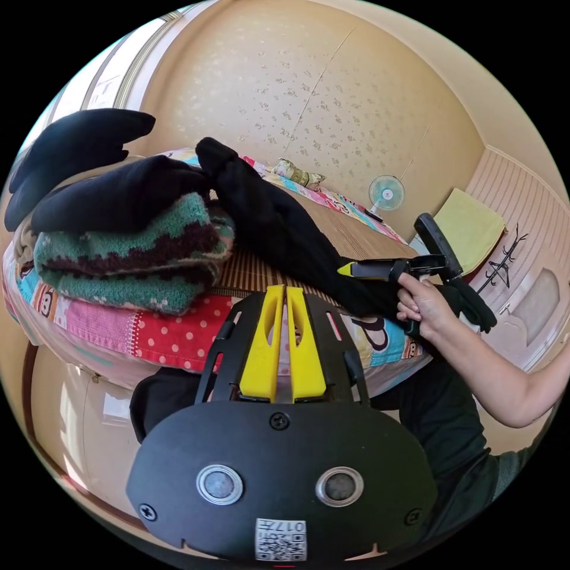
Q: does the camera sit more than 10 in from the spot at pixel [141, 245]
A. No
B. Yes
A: A.
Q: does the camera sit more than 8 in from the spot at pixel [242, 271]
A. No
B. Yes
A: B.
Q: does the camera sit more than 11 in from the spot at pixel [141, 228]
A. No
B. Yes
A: A.
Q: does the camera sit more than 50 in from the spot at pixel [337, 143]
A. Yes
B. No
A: A.
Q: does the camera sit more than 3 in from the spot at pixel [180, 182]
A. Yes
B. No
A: A.
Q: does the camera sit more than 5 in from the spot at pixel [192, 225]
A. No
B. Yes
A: B.
